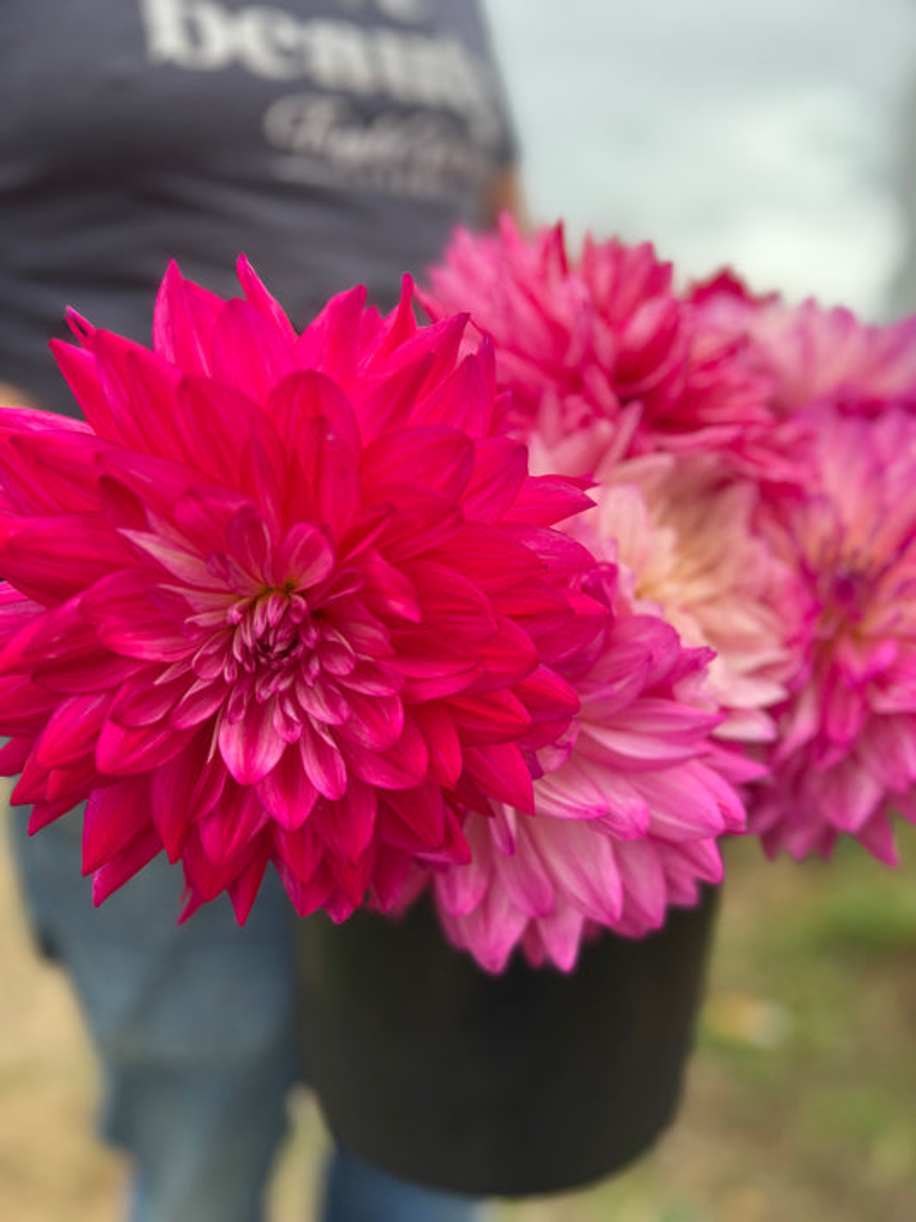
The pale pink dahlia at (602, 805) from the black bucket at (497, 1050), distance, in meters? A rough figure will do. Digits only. 0.27
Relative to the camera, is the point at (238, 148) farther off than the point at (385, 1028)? Yep.
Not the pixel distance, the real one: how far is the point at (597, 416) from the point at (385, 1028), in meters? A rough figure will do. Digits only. 0.39
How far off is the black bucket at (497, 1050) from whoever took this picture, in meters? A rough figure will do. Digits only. 0.99
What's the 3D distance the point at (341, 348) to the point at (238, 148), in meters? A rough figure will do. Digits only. 0.75
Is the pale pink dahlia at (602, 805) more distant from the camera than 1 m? Nope.
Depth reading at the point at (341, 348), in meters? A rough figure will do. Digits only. 0.73
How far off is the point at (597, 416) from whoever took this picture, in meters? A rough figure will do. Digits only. 0.86
